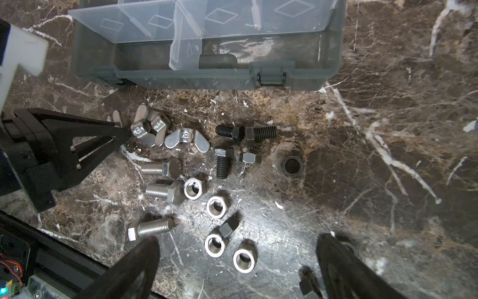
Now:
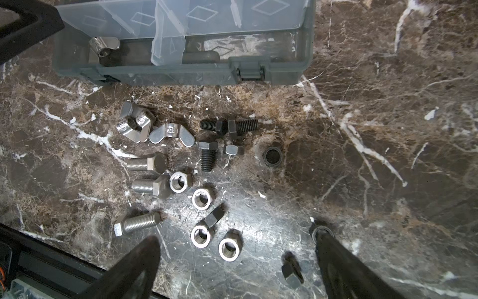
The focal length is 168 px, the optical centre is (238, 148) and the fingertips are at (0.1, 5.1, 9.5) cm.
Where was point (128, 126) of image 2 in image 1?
[143, 129]
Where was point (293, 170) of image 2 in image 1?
[313, 180]
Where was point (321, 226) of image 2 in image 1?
[344, 242]
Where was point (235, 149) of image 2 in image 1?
[253, 158]
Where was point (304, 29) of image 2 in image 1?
[329, 31]
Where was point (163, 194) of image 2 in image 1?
[177, 200]
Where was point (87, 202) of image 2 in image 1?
[102, 204]
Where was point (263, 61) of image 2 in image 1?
[286, 67]
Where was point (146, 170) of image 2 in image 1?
[160, 175]
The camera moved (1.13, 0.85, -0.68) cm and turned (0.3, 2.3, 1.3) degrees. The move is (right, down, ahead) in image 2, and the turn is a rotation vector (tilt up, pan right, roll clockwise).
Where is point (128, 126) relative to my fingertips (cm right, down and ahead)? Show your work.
Same point in image 1: (143, 129)
Lens distortion: small
Without the rotation = (143, 129) rotated by (-0.3, -2.3, -1.3) degrees = (134, 132)
Shift in x = 134 - 128 = 6 px, too small to triangulate
Depth ≈ 21.9 cm
Right of the camera ≈ -14.3 cm
Down from the camera ≈ -2.7 cm
From the fingertips = (right, down, depth) - fingertips = (-14.3, -2.7, 21.9) - (0.1, 5.1, 9.5) = (-14.4, -7.8, 12.4) cm
If I closed now, would that point be between the fingertips? no
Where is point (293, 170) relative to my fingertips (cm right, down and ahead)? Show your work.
Same point in image 1: (313, 180)
Lens distortion: small
Without the rotation = (313, 180) rotated by (-0.3, -2.3, -1.3) degrees = (306, 179)
Shift in x = 306 - 293 = 13 px
Pixels from centre = 306 - 238 = 68 px
Depth = (focal length · move right - pixels from centre · move ahead) / shift = (168 · 1.13 - 68 · (-0.68)) / 13 = (189.84 - (-46.24)) / 13 = 236.08 / 13 = 18.2 cm
Right of the camera ≈ 6.0 cm
Down from the camera ≈ 2.2 cm
From the fingertips = (right, down, depth) - fingertips = (6.0, 2.2, 18.2) - (0.1, 5.1, 9.5) = (5.9, -2.9, 8.7) cm
If I closed now, would that point be between the fingertips? no
